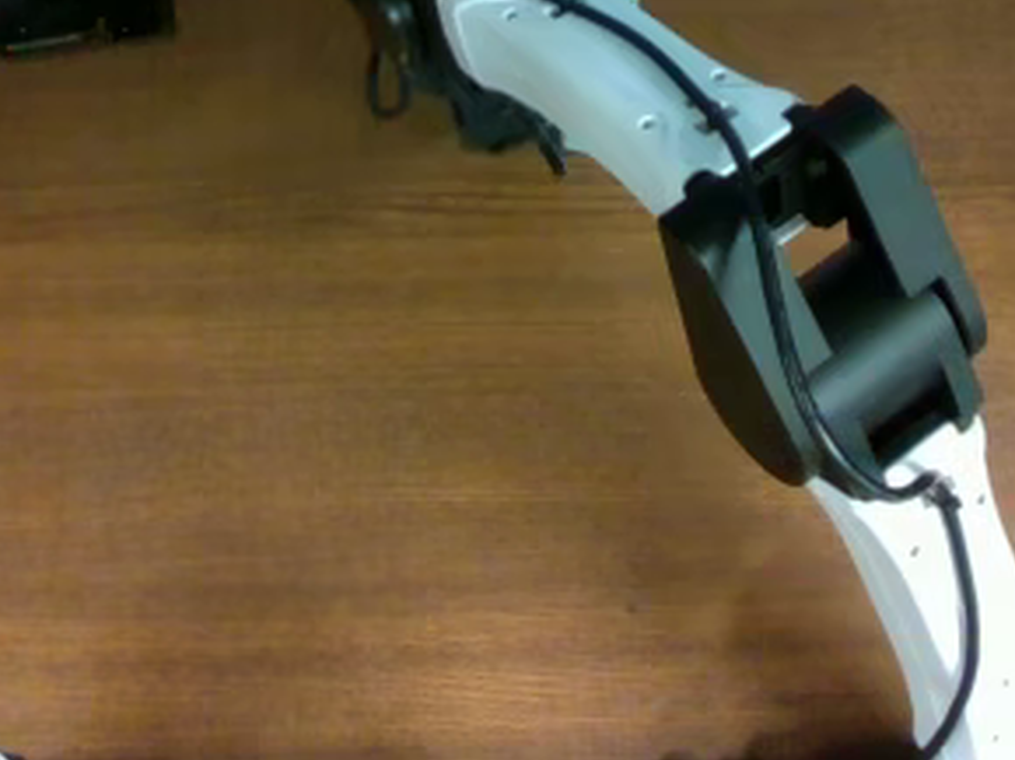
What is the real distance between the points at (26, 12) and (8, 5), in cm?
1.1
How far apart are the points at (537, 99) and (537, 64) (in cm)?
2.9
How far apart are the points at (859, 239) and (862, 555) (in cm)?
12.8
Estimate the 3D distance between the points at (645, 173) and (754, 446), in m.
0.11
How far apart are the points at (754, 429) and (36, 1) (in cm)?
31.0
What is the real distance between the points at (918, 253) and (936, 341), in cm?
3.5
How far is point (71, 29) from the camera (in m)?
0.59
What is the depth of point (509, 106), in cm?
82.4
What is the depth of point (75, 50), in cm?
61.0
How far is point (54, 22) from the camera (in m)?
0.59
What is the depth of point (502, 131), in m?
0.88
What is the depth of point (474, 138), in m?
0.88
